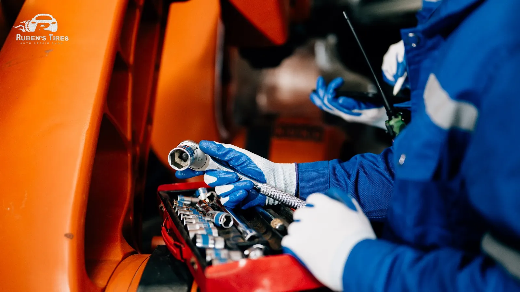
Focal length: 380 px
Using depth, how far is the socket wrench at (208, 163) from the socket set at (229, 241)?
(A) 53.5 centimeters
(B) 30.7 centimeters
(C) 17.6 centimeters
C
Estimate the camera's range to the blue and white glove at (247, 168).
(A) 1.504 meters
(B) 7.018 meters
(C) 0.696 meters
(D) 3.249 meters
C
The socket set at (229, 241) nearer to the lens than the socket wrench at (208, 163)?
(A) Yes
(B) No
A
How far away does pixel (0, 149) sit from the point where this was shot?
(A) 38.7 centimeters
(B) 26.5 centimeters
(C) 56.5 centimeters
C
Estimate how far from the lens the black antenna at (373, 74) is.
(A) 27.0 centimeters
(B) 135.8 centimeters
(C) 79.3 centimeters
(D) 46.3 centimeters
C
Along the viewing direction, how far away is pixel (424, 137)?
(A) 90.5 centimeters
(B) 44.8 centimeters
B
